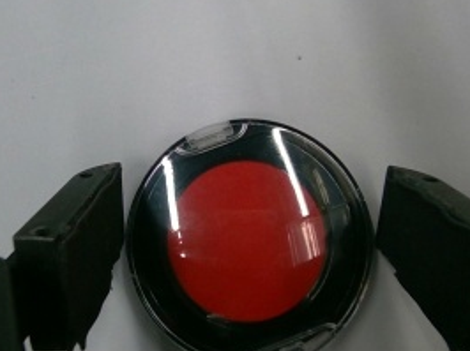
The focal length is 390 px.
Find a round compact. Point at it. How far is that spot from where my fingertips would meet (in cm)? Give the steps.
Where the fingertips would meet: pixel (243, 180), depth ≈ 11.2 cm
Round compact: pixel (251, 226), depth ≈ 9.9 cm
Forward = object depth - fingertip depth = 9.9 - 11.2 = -1.3 cm
Right of the fingertips ≈ 0.1 cm
Down from the fingertips ≈ 1.1 cm
Total distance = √(forward² + right² + down²) = √((-1.3)² + 0.1² + 1.1²) = 1.7 cm
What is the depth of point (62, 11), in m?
0.123
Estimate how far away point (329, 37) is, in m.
0.119
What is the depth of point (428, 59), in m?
0.117
